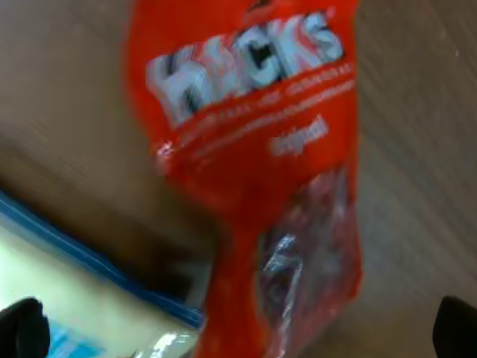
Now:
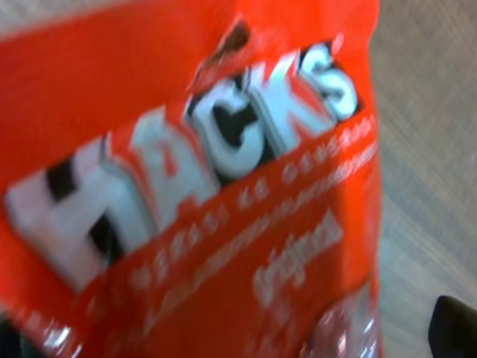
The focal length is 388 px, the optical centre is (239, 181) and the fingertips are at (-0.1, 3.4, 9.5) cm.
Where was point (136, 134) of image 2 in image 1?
[205, 48]
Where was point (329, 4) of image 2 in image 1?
out of view
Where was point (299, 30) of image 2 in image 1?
[304, 1]
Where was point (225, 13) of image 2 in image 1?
out of view
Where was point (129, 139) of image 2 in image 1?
[201, 50]
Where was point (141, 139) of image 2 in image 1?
[207, 51]
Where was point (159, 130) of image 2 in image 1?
[217, 48]
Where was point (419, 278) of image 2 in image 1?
[395, 210]
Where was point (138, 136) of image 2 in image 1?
[206, 50]
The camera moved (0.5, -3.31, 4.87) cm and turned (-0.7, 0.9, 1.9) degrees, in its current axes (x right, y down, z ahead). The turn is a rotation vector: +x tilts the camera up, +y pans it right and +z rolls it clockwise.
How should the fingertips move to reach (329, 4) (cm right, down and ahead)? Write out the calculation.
Match in image 1: out of view, so can't triangulate
Estimated depth ≈ 11.0 cm
Right of the camera = (x - centre x) × depth / focal length = (329 - 239) × 11.0 / 388 = 2.6 cm
Down from the camera = (y - centre y) × depth / focal length = (4 - 181) × 11.0 / 388 = -5.0 cm
Offset = (right, down, depth) - fingertips = (2.6, -5.0, 11.0) - (-0.1, 3.4, 9.5) = (2.7, -8.4, 1.5) cm
Between the fingers? no
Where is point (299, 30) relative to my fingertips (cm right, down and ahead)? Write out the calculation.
Match in image 1: (304, 1)
Lens distortion: small
With the camera's turn undone = (304, 1) rotated by (0.7, -0.9, -1.9) degrees = (292, -6)
Disparity in y = -6 - 30 = -36 px
Pixels from centre = -6 - 181 = -187 px
Depth = (focal length × move down - pixels from centre × move ahead) / disparity = (388 × (-3.31) - (-187) × 4.87) / (-36) = (-1284.28 - (-910.69)) / (-36) = -373.59 / (-36) = 10.4 cm
Right of the camera = (x - centre x) × depth / focal length = (299 - 239) × 10.4 / 388 = 1.6 cm
Down from the camera = (y - centre y) × depth / focal length = (30 - 181) × 10.4 / 388 = -4.0 cm
Offset = (right, down, depth) - fingertips = (1.6, -4.0, 10.4) - (-0.1, 3.4, 9.5) = (1.7, -7.4, 0.9) cm
Between the fingers? no
